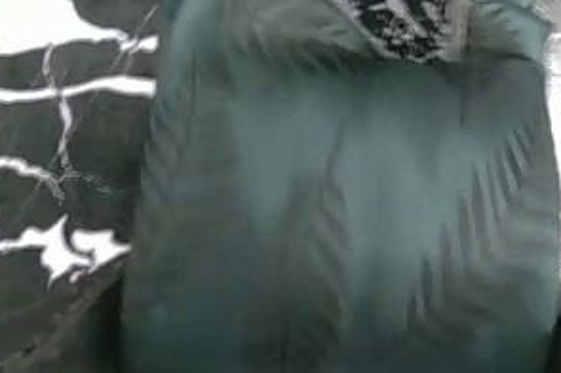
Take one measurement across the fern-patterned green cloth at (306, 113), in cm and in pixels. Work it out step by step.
True size ≈ 6.2 cm
Edge pixels: (153, 113), (546, 113)
Size in the image = 546 - 153 = 393 px
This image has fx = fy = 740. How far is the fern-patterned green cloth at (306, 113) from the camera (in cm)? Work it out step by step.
Depth = focal length · true size / size in the image = 740 · 6.2 / 393 = 11.7 cm
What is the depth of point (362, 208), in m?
0.110
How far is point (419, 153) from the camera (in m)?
0.114
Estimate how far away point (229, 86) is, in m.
0.116
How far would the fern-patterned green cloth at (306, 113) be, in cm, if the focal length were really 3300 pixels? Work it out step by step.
Depth = focal length · true size / size in the image = 3300 · 6.2 / 393 = 52.1 cm
